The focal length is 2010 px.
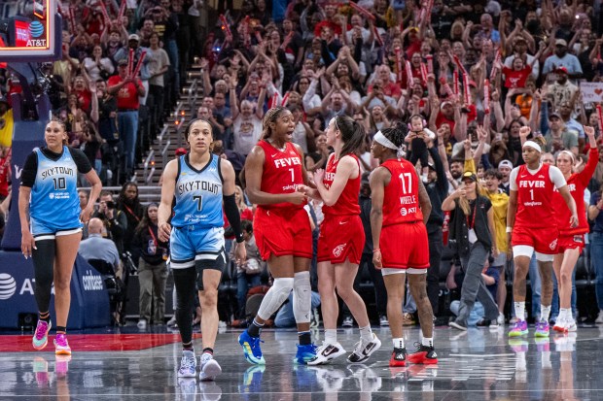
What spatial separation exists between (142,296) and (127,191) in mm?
2479

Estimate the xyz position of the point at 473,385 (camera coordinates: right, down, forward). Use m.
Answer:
(1.23, 1.33, 14.38)

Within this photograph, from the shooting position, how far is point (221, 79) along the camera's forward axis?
38.0m

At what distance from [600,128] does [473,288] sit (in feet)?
16.7

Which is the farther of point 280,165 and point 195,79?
point 195,79

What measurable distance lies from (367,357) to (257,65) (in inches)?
824

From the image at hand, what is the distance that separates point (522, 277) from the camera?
23.8 meters

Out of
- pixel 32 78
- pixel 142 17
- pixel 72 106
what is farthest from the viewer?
pixel 142 17

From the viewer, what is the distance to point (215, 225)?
16116mm

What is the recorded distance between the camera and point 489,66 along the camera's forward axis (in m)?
38.4

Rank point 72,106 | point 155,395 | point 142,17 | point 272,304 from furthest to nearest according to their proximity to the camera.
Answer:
1. point 142,17
2. point 72,106
3. point 272,304
4. point 155,395

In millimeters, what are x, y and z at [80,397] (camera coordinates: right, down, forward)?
(-1498, 1337, 13621)

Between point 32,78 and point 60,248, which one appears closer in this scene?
point 60,248

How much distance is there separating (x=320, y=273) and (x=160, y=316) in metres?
13.0

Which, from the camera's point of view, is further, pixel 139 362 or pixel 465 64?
pixel 465 64

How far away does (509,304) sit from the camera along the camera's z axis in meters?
30.1

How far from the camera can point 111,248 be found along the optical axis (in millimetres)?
30147

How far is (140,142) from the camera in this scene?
39218 millimetres

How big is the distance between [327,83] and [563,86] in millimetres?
4444

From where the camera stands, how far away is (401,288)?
17.6m

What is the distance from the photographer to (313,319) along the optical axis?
1132 inches

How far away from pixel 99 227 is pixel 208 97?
6.04m

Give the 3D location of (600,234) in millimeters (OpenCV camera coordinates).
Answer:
(4240, 483, 28518)
